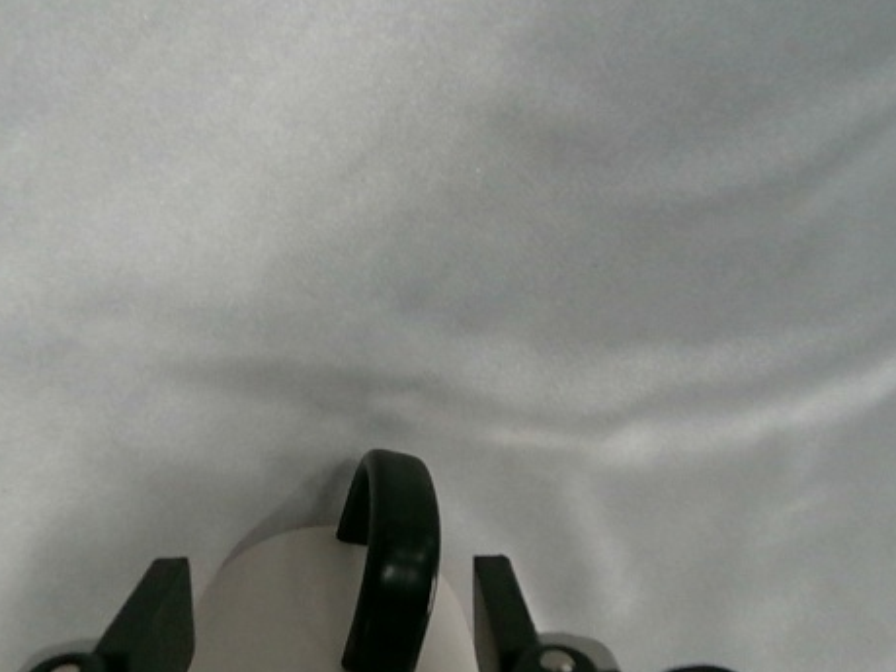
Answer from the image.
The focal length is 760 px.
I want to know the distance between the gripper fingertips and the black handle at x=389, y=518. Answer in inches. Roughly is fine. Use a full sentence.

Distance from the claw tips to the black handle at x=389, y=518 is estimated at 1 inch.

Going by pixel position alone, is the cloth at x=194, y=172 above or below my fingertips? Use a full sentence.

The cloth at x=194, y=172 appears above the fingertips in the image.

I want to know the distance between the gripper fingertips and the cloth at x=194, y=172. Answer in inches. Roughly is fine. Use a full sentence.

Distance from the claw tips to the cloth at x=194, y=172 is estimated at 4 inches.

